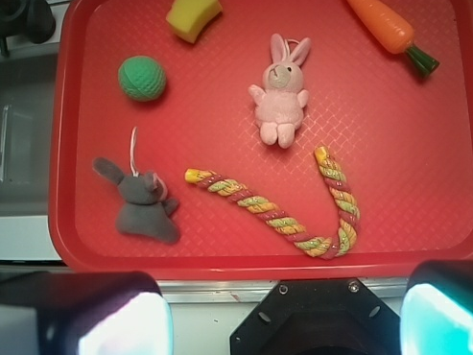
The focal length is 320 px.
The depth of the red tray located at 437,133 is 29.6 cm.
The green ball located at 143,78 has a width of 4.2 cm.
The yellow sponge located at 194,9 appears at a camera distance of 29.3 cm.
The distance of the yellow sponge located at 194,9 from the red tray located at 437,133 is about 25.9 cm.
